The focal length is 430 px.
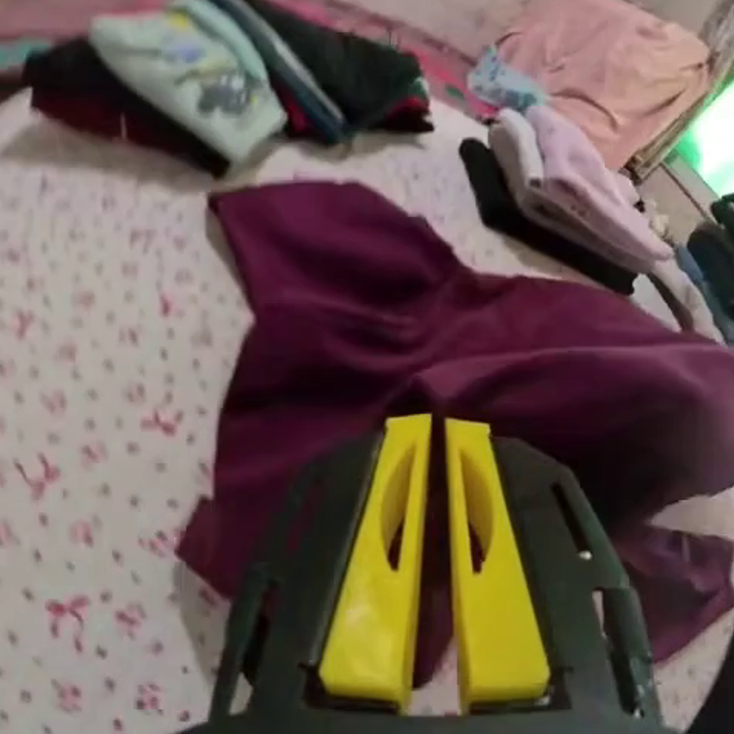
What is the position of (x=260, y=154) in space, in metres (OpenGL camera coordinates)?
(-0.146, 0.281, -0.541)

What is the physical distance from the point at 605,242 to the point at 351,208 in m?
0.486

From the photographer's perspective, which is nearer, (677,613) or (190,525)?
(190,525)

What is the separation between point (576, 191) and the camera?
23.94 inches

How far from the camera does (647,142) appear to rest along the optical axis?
165.7cm

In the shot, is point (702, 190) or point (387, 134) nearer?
point (387, 134)

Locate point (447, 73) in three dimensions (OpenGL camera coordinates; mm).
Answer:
(308, 1337, -1709)

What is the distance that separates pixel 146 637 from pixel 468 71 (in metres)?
2.479

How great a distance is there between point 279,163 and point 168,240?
0.219 meters

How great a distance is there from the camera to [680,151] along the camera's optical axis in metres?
1.760

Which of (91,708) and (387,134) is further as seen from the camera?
(387,134)

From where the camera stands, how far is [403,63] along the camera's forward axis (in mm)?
647

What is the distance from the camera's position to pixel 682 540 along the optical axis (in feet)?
1.379

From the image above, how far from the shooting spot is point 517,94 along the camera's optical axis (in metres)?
1.580

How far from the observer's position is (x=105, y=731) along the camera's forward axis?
0.545ft

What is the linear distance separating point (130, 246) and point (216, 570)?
0.301 m

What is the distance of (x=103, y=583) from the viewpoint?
0.717 feet
